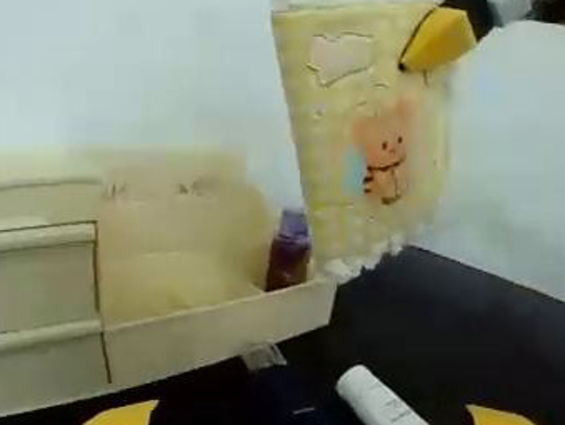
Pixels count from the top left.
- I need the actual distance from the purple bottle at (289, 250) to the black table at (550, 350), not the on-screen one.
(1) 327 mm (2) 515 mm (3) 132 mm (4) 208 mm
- 1
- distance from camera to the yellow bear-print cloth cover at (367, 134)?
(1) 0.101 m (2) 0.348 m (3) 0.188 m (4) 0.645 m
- 3
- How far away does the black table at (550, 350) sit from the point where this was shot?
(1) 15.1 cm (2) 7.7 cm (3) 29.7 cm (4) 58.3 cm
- 3
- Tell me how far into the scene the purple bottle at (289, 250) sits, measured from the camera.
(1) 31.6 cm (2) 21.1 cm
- 1
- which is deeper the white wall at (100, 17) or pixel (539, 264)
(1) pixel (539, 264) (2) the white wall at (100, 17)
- 1
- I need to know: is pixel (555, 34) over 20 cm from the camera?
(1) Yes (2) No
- 1
